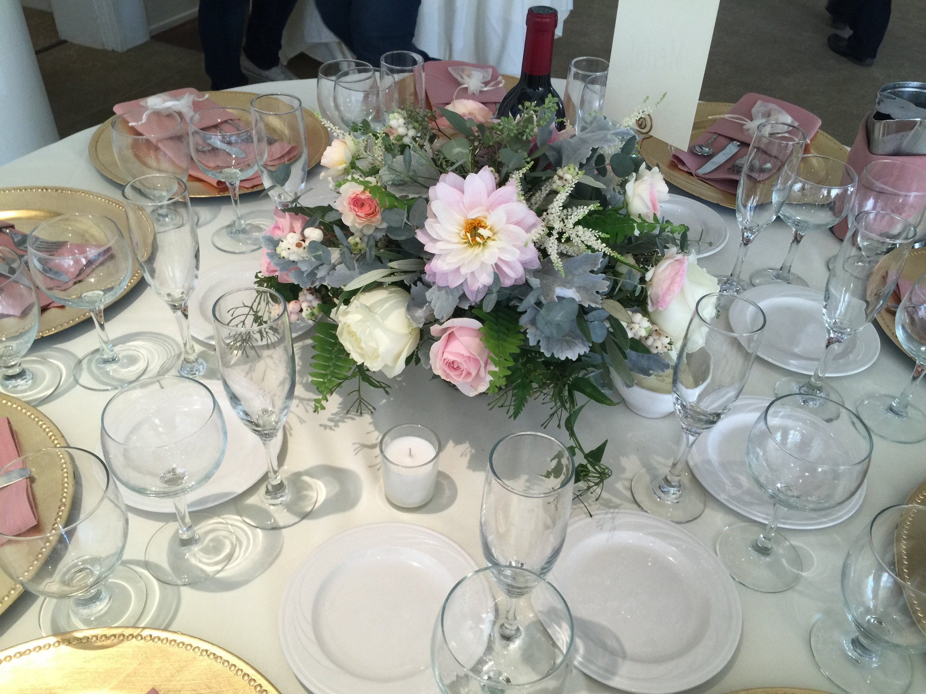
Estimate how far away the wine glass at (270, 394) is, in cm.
76.1
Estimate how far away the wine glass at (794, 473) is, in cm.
77.2
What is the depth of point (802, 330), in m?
1.081
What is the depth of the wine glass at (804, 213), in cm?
113.9
